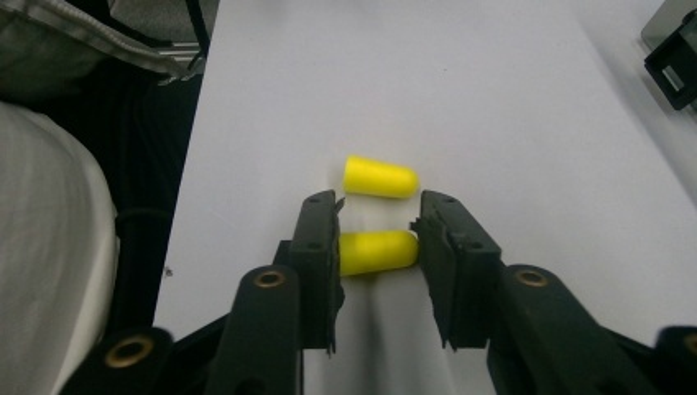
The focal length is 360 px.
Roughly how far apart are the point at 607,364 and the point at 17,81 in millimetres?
299

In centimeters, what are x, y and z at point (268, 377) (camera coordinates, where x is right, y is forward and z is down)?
(-1.0, 4.4, 2.2)

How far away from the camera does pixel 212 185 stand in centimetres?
12.4

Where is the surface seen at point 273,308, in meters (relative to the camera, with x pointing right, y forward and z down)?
(-0.011, 0.055, 0.017)

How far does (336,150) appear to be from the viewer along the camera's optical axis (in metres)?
0.13

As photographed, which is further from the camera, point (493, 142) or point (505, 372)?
point (493, 142)

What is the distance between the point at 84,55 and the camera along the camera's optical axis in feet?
0.73

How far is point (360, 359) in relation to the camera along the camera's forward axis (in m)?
0.10

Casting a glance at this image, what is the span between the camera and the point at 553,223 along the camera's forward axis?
0.12 m

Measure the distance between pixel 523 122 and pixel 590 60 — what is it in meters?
0.06

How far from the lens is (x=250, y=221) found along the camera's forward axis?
0.12 m

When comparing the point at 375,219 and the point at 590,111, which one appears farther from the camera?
the point at 590,111

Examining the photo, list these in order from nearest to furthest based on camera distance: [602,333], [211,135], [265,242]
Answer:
[602,333] → [265,242] → [211,135]

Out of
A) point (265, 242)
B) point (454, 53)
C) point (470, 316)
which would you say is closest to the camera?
point (470, 316)

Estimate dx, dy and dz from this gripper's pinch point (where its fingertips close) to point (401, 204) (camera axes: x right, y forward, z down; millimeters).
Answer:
(10, 9, -6)

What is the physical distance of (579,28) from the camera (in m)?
0.17

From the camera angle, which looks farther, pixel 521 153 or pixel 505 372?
pixel 521 153

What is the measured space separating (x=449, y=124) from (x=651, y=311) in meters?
0.09

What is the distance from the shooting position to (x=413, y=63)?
158 mm

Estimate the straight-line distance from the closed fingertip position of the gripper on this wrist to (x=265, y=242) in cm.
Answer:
3.5

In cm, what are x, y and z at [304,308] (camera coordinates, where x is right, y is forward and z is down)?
(-0.8, 6.7, 2.1)

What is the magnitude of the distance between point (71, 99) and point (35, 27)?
5.6 cm

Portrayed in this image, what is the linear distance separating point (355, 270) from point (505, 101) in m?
0.10

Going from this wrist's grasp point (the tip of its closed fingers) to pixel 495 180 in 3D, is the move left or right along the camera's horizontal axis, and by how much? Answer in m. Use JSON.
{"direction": "right", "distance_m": 0.044}

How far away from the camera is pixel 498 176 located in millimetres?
127

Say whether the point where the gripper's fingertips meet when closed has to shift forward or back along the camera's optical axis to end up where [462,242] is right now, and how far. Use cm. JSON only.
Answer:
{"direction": "back", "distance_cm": 4.3}

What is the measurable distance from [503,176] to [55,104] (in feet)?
0.93
